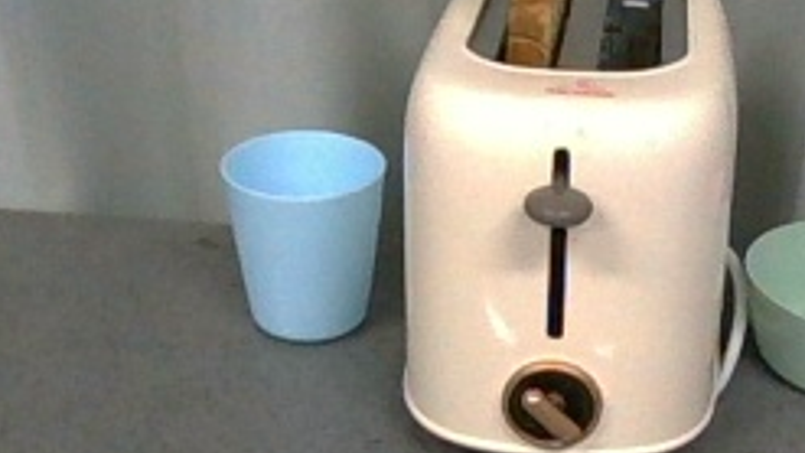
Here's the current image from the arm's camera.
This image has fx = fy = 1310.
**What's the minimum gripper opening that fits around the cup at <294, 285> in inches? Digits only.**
2.6

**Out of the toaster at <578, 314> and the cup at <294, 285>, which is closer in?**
toaster

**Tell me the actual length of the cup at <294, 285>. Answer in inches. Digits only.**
4.3

